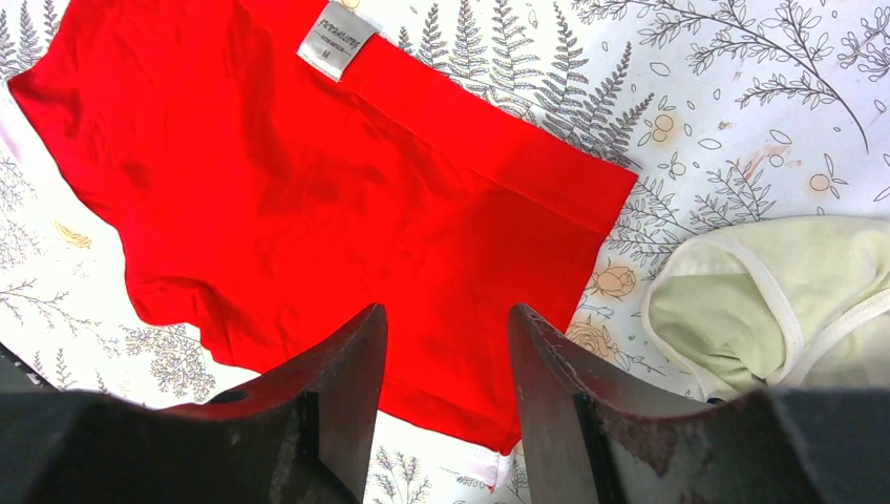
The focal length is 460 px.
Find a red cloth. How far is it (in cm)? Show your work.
Location: (306, 196)
Endpoints: (213, 353), (384, 41)
Size in pixels = √((384 - 213)² + (353 - 41)²) = 356 px
Actual size ≈ 21.1 cm
Distance = focal length · actual size / size in pixels = 460 · 21.1 / 356 = 27.3 cm
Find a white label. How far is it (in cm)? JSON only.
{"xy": [341, 32], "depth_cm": 25.2}
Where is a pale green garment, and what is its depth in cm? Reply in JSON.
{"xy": [767, 298], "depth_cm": 20.8}
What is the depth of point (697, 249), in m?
0.224
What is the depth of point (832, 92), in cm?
21.4
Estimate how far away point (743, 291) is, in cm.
21.7
